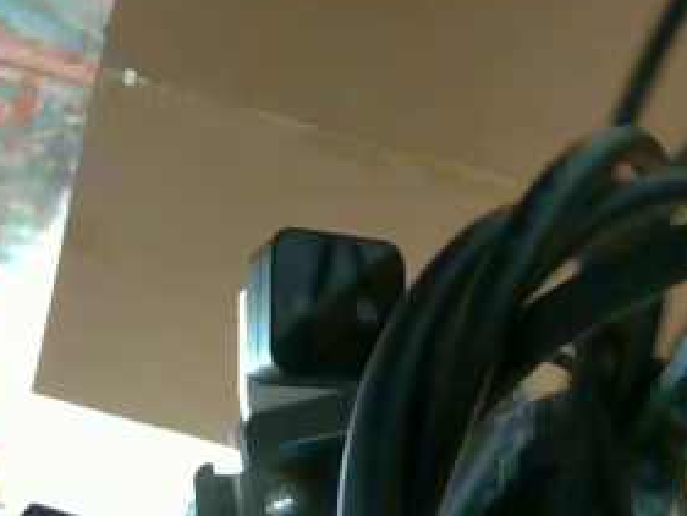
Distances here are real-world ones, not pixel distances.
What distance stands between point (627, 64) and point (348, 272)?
30.56 inches

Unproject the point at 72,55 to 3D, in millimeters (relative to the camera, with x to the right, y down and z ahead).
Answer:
(-661, -496, 2007)

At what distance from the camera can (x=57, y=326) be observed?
38.68 inches

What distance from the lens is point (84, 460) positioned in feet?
7.006

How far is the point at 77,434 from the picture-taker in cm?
213.6

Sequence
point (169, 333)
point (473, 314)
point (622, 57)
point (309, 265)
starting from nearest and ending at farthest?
point (473, 314), point (309, 265), point (622, 57), point (169, 333)

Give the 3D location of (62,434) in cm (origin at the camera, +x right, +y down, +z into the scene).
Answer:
(-74.6, 47.2, 214.5)

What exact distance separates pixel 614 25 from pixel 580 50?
0.047m

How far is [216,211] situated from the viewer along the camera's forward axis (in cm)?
95.4

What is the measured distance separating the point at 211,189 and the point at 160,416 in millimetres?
288

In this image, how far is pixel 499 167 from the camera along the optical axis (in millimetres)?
925

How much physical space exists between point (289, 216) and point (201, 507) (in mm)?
759

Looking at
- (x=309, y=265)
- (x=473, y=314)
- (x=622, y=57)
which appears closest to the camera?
(x=473, y=314)

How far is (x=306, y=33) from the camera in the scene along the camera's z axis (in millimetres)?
928

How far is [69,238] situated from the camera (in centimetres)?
97.0

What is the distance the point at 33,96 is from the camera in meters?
2.032

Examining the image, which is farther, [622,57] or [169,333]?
[169,333]

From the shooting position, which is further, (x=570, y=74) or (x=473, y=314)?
(x=570, y=74)

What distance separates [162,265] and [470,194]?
376mm

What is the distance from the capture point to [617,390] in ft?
0.470

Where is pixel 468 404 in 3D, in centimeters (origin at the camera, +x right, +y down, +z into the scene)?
(1.4, 1.7, 8.9)

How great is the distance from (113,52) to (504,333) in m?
0.932
